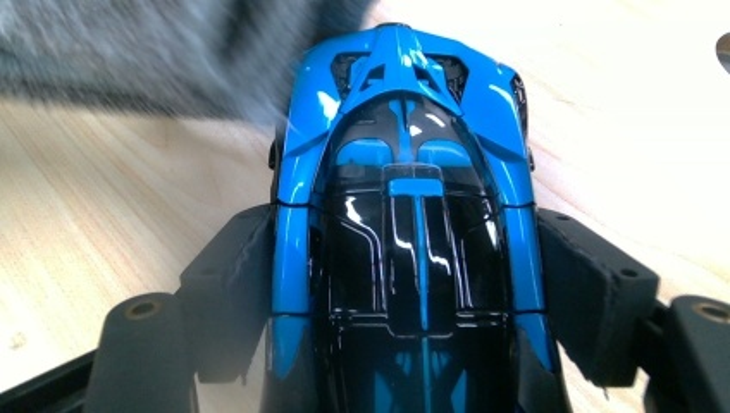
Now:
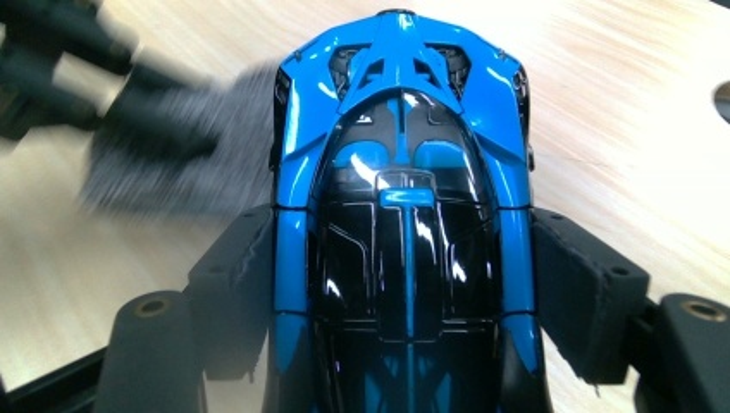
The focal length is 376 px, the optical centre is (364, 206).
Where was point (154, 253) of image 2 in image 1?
[63, 180]
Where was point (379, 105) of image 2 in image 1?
moved
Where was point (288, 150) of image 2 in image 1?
moved
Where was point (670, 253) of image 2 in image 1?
[658, 206]
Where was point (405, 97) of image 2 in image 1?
moved
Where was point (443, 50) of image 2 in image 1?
moved
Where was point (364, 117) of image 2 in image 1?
moved
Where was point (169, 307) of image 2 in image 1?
on the gripper
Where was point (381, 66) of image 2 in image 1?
moved
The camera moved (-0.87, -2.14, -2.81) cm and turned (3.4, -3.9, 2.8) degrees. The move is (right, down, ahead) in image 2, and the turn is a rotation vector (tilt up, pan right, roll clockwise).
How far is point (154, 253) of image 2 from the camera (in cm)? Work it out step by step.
Same point in image 1: (63, 180)
Lens distortion: small
Without the rotation = (63, 180) rotated by (-3.4, 3.9, -2.8) degrees = (103, 216)
Disparity in x = 103 - 154 = -51 px
Pixels from centre = 103 - 364 = -261 px
Depth = (focal length * move right - pixels from centre * move ahead) / disparity = (376 * (-0.87) - (-261) * (-2.81)) / (-51) = (-327.12 - 733.41) / (-51) = -1060.53 / (-51) = 20.8 cm
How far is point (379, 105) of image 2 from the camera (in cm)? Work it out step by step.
Same point in image 1: it moved, so can't triangulate
Depth ≈ 8.7 cm
